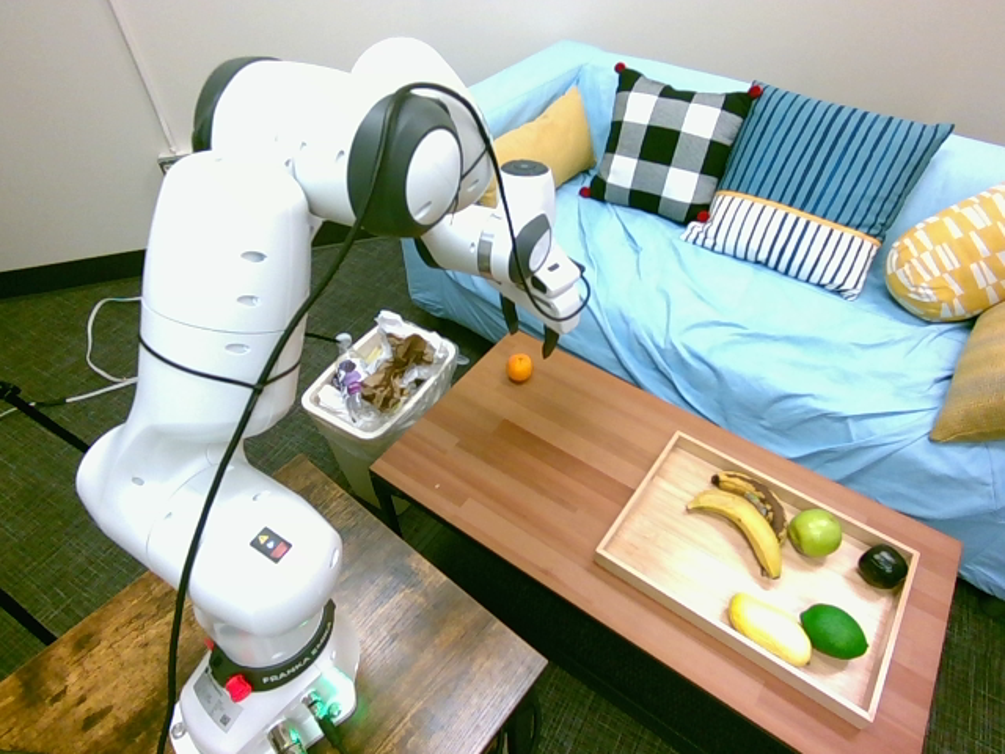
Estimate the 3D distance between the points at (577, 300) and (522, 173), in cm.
22.0
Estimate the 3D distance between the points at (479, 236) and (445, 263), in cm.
6.9
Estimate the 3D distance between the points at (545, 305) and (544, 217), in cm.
16.8
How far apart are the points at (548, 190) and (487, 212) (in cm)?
9.2
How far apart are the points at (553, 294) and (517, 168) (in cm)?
18.9
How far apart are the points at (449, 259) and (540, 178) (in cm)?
16.6
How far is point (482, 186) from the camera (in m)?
0.636
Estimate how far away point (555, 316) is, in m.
1.004
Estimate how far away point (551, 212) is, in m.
0.910
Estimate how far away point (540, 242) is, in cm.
86.1
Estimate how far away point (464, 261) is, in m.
0.871
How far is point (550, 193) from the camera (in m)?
0.888
